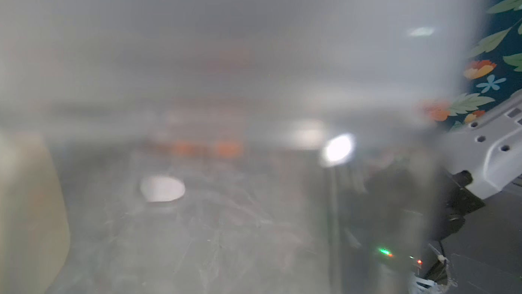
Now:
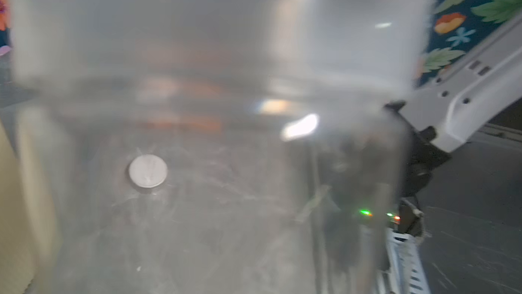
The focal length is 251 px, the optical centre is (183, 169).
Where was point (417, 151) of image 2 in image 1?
[450, 195]
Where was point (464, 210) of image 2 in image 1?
[492, 262]
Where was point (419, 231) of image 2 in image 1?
[443, 278]
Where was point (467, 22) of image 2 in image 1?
[497, 70]
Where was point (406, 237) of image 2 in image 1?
[430, 283]
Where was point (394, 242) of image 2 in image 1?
[418, 288]
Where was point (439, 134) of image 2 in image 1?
[474, 180]
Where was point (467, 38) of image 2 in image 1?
[497, 86]
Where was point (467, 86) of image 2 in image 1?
[506, 133]
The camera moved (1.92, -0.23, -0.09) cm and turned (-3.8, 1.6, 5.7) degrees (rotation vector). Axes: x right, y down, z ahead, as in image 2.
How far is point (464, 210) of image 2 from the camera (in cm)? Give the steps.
Match in image 1: (492, 262)
Lens distortion: small, but non-square pixels can throw off triangulation
Depth ≈ 43.0 cm
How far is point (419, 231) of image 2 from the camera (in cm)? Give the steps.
Match in image 1: (443, 278)
Lens distortion: small, but non-square pixels can throw off triangulation
Depth ≈ 38.9 cm
